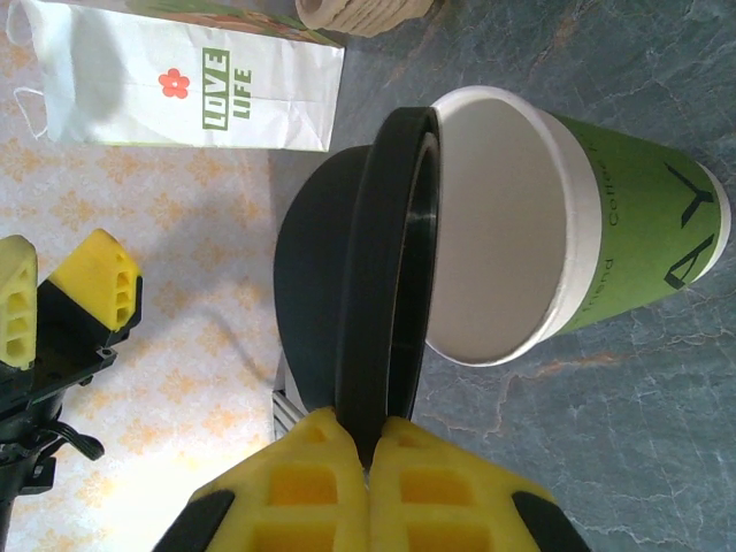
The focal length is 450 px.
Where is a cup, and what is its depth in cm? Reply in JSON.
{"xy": [576, 223], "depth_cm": 10.8}
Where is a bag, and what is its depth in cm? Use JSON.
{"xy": [198, 74], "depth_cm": 40.4}
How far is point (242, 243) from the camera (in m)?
0.773
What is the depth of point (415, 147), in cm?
9.0
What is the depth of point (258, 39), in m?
0.411
